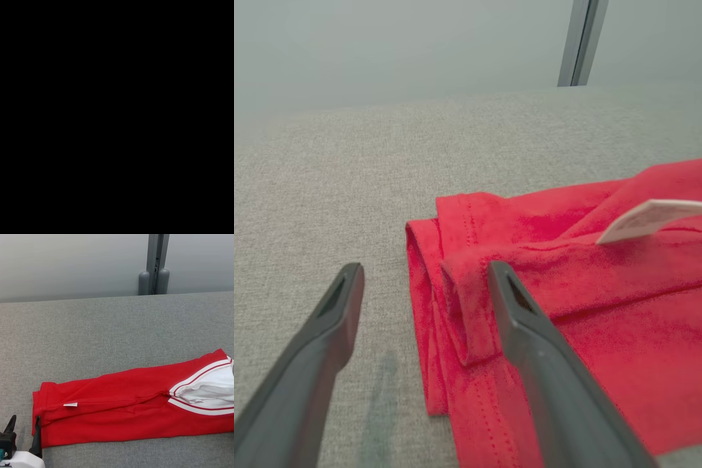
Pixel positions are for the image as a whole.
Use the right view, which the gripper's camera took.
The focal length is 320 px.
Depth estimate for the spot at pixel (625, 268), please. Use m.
0.135 meters
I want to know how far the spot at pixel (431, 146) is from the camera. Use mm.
258 millimeters
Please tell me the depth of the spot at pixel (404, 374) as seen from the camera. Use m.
0.133 meters
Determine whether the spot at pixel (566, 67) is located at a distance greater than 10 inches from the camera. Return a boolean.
true
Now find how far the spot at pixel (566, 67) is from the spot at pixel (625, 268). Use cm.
60.7 centimeters
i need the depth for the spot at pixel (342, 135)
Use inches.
11.1 inches
